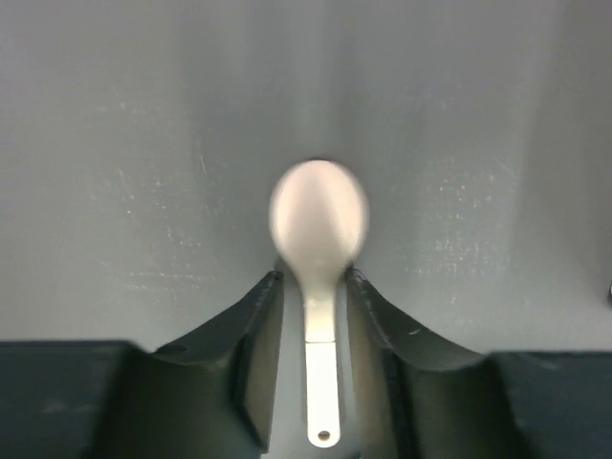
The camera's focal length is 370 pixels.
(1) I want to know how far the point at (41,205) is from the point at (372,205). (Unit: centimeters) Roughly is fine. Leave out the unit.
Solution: 12
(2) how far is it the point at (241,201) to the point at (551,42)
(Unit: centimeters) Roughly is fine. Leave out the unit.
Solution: 12
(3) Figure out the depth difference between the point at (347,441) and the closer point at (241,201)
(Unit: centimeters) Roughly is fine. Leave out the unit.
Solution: 5
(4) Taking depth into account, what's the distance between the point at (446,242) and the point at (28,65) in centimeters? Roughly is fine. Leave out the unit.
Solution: 16
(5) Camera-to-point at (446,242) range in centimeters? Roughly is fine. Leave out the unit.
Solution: 14
